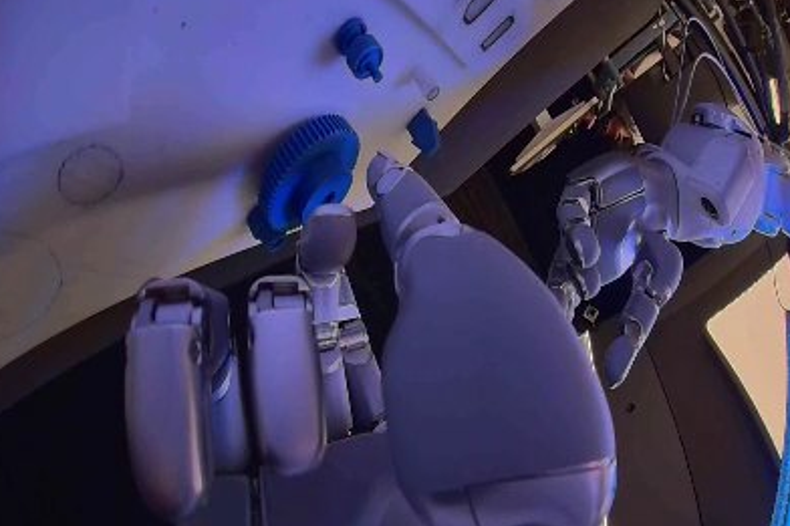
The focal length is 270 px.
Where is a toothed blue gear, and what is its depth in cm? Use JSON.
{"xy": [313, 166], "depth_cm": 12.4}
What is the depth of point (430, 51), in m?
0.13
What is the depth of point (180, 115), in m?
0.07
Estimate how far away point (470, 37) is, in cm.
12.1
